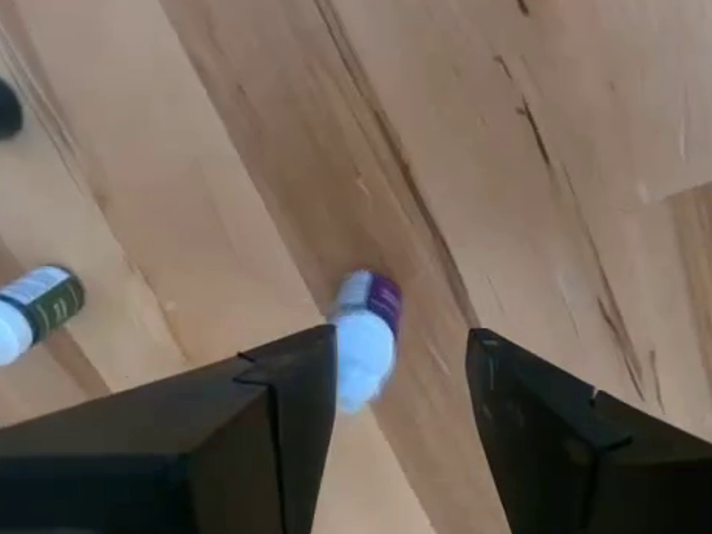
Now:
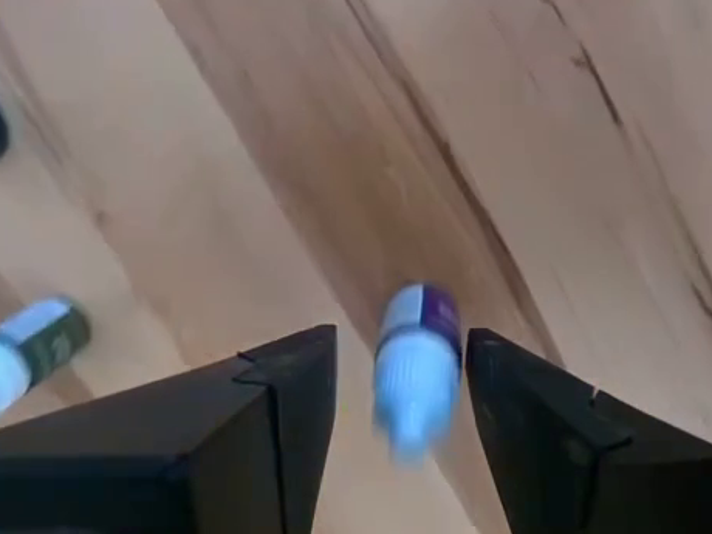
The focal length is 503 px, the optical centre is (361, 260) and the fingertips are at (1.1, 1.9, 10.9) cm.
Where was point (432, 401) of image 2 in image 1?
[375, 373]
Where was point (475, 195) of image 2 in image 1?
[429, 210]
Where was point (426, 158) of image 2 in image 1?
[390, 175]
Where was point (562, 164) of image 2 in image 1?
[500, 191]
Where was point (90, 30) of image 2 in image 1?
[105, 35]
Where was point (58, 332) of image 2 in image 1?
[57, 297]
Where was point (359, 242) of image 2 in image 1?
[328, 237]
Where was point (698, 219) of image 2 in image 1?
[605, 244]
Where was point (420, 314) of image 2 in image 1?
[367, 296]
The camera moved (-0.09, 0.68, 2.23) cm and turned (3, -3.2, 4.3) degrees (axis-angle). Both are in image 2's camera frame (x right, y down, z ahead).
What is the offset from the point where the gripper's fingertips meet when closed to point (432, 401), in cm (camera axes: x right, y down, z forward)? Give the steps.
Match in image 1: (375, 373)
Lens distortion: small
Without the rotation = (375, 373) rotated by (-3, 3.2, -4.3) degrees = (413, 399)
Parallax in x = 413 - 432 = -19 px
Pixels from centre = 413 - 361 = 52 px
Depth = (focal length · move right - pixels from centre · move ahead) / parallax = (503 · (-0.09) - 52 · 2.23) / (-19) = (-45.27 - 115.96) / (-19) = -161.23 / (-19) = 8.5 cm
Right of the camera = (x - centre x) · depth / focal length = (432 - 361) · 8.5 / 503 = 1.2 cm
Down from the camera = (y - centre y) · depth / focal length = (401 - 260) · 8.5 / 503 = 2.4 cm
From the fingertips = (right, down, depth) - fingertips = (1.2, 2.4, 8.5) - (1.1, 1.9, 10.9) = (0.1, 0.5, -2.4) cm
Would closing now pinch that exact spot? yes
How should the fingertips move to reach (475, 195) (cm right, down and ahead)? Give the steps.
Match in image 1: (429, 210)
Lens distortion: small
Without the rotation = (429, 210) rotated by (-3, 3.2, -4.3) degrees = (455, 230)
Parallax in y = 230 - 195 = 35 px
Pixels from centre = 230 - 260 = -30 px
Depth = (focal length · move down - pixels from centre · move ahead) / parallax = (503 · 0.68 - (-30) · 2.23) / 35 = (342.04 - (-66.9)) / 35 = 408.94 / 35 = 11.7 cm
Right of the camera = (x - centre x) · depth / focal length = (475 - 361) · 11.7 / 503 = 2.7 cm
Down from the camera = (y - centre y) · depth / focal length = (195 - 260) · 11.7 / 503 = -1.5 cm
From the fingertips = (right, down, depth) - fingertips = (2.7, -1.5, 11.7) - (1.1, 1.9, 10.9) = (1.6, -3.4, 0.8) cm
Would closing now pinch that exact spot? no
